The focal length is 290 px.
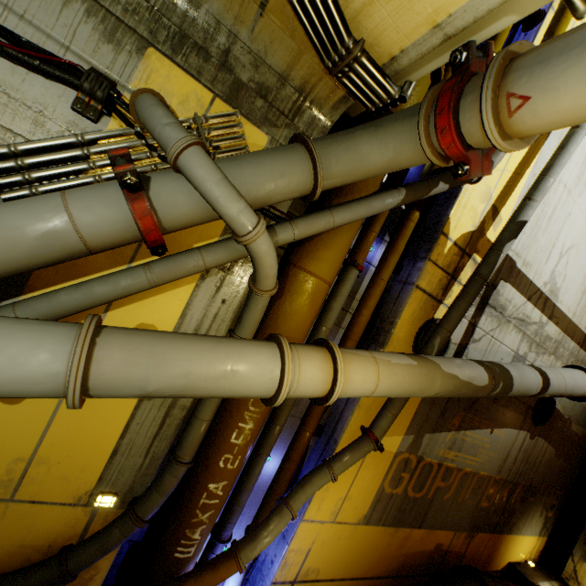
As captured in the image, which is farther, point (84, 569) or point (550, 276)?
point (550, 276)

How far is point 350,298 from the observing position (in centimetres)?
467

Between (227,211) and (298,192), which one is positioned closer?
(227,211)

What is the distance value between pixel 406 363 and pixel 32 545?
4.34 metres

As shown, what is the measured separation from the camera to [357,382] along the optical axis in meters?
2.82

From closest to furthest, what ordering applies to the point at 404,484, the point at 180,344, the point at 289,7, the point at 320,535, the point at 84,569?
the point at 180,344 < the point at 289,7 < the point at 84,569 < the point at 320,535 < the point at 404,484

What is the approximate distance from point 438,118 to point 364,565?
23.1 feet

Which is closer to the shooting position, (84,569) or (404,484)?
(84,569)

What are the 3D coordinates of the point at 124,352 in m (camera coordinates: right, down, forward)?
(-1.13, 0.40, 1.97)

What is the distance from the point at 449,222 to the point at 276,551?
19.3ft

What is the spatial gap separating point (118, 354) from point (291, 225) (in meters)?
2.01

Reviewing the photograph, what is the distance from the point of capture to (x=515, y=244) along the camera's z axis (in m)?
5.45

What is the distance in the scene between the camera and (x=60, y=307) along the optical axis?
2.42m

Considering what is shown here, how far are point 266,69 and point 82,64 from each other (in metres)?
1.65

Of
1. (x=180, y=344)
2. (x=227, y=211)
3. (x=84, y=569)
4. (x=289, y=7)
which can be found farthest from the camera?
(x=84, y=569)

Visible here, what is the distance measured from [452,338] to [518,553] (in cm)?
778

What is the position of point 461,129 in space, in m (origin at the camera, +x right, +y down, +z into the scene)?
(1.22, -1.19, 2.13)

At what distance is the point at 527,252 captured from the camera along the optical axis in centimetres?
566

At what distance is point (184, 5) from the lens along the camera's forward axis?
267 centimetres

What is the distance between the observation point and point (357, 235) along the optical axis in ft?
14.8

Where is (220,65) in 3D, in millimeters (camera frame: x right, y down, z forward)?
(-726, -2271, 2924)

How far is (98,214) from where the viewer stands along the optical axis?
2127 mm

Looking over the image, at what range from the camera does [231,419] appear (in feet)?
11.4
